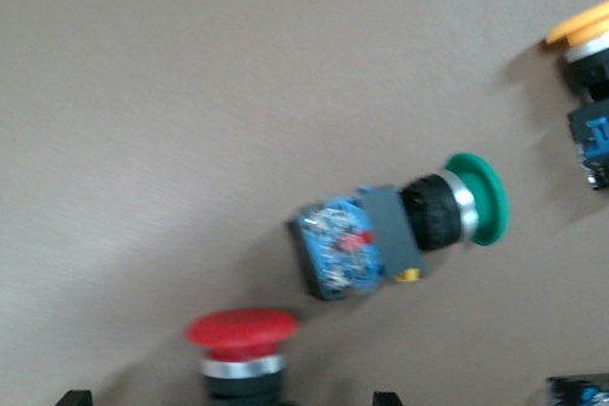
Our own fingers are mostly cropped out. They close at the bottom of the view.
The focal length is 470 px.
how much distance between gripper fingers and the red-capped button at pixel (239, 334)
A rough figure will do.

about 1in

